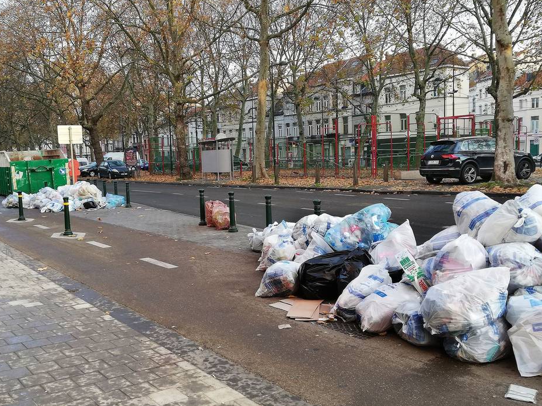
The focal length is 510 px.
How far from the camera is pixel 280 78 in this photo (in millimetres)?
37792

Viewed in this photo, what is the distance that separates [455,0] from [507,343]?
26850 mm

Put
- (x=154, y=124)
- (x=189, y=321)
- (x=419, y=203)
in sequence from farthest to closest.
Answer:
1. (x=154, y=124)
2. (x=419, y=203)
3. (x=189, y=321)

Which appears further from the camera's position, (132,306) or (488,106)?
(488,106)

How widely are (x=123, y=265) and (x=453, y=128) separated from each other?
85.3 ft

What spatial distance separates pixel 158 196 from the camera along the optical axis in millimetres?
21213

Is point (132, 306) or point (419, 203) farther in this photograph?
point (419, 203)

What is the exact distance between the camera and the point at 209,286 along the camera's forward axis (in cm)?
649

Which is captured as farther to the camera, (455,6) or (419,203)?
(455,6)

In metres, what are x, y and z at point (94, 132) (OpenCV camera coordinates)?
(-14.25, -5.71, 40.55)

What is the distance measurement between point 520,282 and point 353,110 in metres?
64.7

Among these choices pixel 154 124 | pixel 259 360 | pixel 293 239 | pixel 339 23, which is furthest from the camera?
pixel 154 124

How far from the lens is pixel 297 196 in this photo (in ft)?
61.7

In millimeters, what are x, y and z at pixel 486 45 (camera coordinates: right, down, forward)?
(11662, -8592, 28150)

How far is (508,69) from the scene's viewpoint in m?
16.7

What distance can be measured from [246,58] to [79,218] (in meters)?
26.3

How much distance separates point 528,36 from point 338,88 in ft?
45.1

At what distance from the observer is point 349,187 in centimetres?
2081

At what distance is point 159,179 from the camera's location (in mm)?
36026

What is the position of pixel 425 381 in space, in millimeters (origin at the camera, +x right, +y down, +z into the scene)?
(1103, 1280, 3754)

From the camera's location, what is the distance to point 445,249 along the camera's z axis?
4697 millimetres

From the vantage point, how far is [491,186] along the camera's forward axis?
17.1 m

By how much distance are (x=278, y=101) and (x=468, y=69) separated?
16892 millimetres
